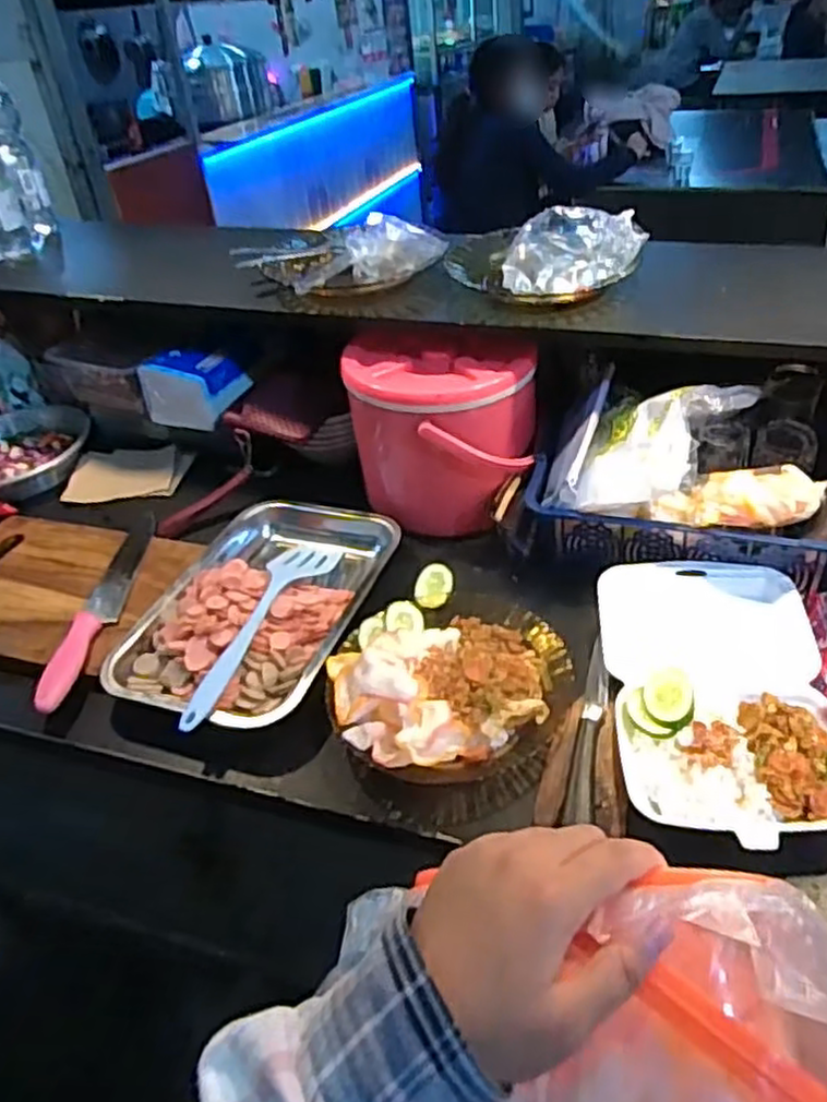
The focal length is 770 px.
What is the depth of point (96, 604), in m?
0.82
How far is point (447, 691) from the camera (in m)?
0.68
